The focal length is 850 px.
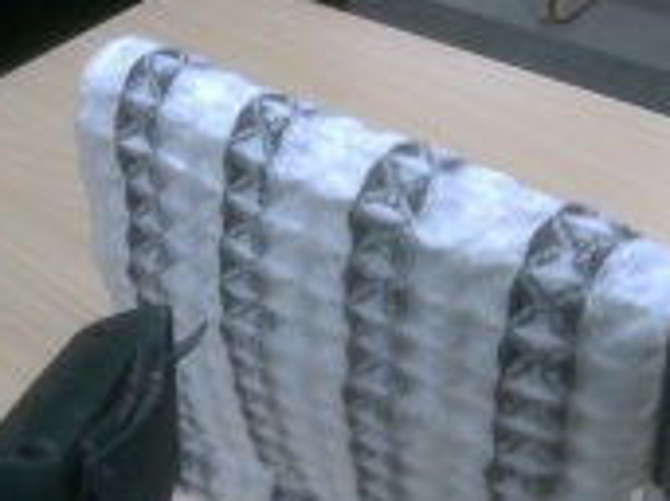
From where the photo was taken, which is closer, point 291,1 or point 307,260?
point 307,260

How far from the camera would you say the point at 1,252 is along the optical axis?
463 mm

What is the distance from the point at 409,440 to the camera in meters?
0.175

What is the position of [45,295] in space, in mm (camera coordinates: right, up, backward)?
(-147, -24, -434)

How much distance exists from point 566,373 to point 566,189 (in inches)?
12.94

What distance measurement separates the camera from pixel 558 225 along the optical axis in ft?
0.446

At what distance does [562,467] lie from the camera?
0.152 meters

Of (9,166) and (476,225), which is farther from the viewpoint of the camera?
(9,166)

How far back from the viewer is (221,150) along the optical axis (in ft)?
0.570

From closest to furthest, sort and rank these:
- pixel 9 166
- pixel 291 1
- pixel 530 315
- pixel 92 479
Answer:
1. pixel 92 479
2. pixel 530 315
3. pixel 9 166
4. pixel 291 1

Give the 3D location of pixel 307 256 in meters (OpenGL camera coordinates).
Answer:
(-0.005, -0.001, -0.165)

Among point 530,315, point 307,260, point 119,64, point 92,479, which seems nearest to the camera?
point 92,479

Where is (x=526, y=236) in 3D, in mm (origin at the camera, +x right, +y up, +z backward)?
(31, 2, -137)

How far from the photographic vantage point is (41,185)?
505mm

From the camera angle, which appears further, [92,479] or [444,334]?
[444,334]

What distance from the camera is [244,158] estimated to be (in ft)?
0.557

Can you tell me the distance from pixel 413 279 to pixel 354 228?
0.57 inches

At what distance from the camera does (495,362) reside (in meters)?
0.144

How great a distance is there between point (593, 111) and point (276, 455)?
1.153 feet

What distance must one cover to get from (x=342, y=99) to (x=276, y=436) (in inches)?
13.86

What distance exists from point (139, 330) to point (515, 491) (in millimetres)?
98

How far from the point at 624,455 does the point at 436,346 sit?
37 mm

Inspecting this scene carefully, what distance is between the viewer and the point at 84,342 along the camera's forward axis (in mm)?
90
